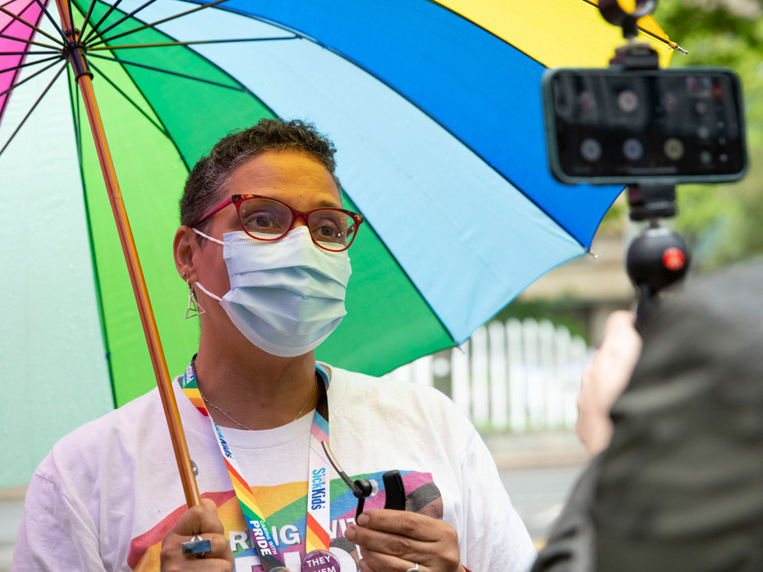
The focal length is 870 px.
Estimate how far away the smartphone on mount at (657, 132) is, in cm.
126.7
